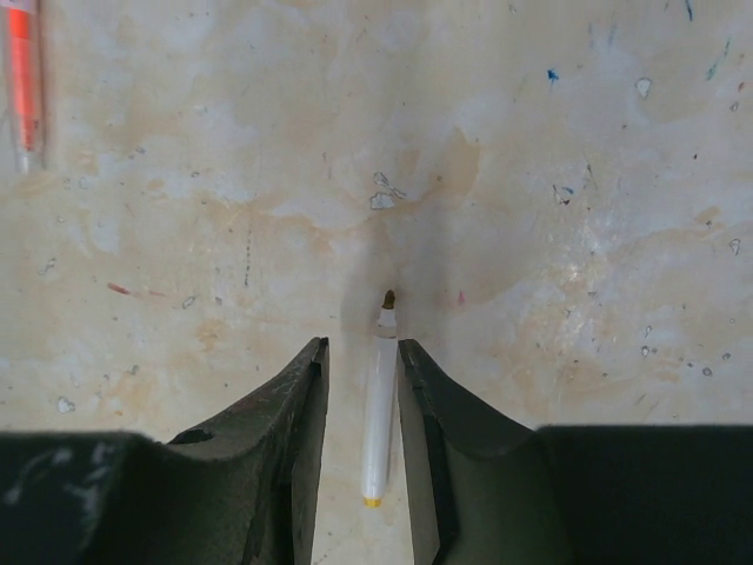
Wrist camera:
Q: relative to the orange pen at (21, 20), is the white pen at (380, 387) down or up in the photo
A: down
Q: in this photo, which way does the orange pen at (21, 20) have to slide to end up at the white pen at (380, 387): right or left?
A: right
